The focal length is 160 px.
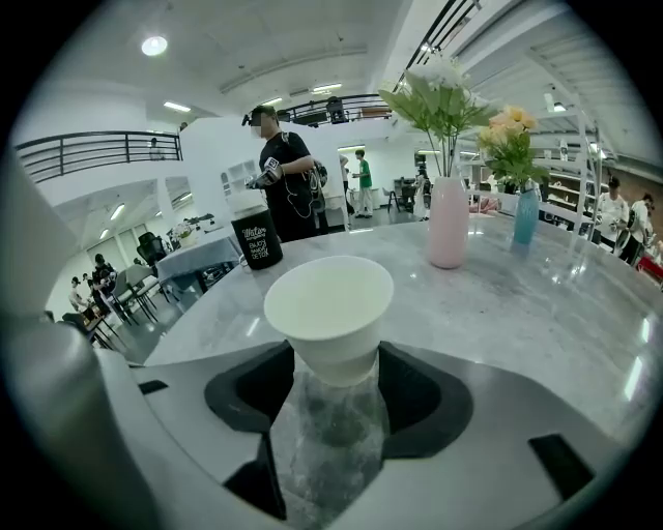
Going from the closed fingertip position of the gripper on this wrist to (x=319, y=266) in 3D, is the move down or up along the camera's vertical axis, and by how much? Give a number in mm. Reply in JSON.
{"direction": "up", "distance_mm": 53}

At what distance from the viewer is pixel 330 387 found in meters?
0.096

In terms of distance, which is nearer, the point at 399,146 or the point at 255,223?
the point at 255,223

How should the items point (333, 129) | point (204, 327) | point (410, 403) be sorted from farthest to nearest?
point (333, 129) → point (204, 327) → point (410, 403)

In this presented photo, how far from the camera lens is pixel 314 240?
16.62 inches

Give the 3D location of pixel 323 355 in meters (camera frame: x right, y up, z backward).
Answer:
(-0.006, -0.048, -0.077)

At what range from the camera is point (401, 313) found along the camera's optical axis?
0.150 metres

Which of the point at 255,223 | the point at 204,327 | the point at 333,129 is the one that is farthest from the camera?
the point at 333,129

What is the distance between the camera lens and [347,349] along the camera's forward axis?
0.242 ft

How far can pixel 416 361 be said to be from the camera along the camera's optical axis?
0.069 meters

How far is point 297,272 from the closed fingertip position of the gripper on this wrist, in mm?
52

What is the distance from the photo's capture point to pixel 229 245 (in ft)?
2.639

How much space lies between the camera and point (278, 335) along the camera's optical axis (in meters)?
0.148

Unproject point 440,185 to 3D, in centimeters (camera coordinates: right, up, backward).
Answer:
(13.4, 10.3, -16.4)

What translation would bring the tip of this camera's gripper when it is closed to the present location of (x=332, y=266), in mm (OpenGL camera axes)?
(4, 53, 0)

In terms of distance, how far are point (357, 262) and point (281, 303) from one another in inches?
2.20

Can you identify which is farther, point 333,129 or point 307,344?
point 333,129

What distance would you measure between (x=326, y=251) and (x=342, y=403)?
11.15 inches

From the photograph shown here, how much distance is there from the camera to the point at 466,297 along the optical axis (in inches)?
5.73

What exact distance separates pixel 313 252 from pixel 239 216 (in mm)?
169

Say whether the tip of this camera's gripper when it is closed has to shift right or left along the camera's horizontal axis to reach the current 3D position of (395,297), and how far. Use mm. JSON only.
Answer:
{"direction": "right", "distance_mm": 76}

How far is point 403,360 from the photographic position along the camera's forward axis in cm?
7.3

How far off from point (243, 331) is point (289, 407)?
0.105 metres

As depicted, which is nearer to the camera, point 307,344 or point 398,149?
point 307,344

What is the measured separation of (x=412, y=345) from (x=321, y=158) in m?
3.476

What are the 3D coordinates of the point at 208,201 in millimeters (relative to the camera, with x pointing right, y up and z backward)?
(-2849, 1466, -2784)

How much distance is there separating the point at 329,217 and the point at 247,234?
2957mm
